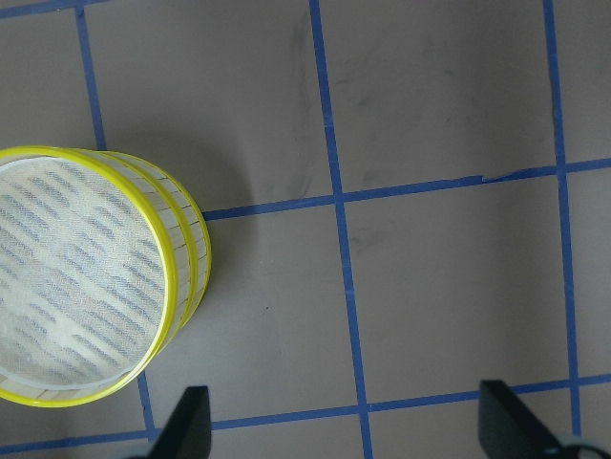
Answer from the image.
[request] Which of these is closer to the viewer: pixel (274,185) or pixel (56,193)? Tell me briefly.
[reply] Of the two, pixel (274,185) and pixel (56,193), the one nearest the camera is pixel (56,193).
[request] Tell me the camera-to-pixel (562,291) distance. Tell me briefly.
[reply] Seen from the camera, pixel (562,291) lies at a depth of 0.473 metres.
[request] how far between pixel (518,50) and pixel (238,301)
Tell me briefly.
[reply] Going straight from pixel (518,50) to pixel (238,301) covers 0.391 metres.
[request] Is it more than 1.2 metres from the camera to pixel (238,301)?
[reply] No
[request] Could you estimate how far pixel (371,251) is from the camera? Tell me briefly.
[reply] From where the picture was taken, pixel (371,251) is about 0.472 metres away.
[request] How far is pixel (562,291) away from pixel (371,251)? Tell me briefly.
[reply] The distance from pixel (562,291) to pixel (371,251) is 0.210 metres.
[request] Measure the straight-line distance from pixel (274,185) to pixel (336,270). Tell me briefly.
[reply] Pixel (336,270) lies at a distance from pixel (274,185) of about 0.112 metres.
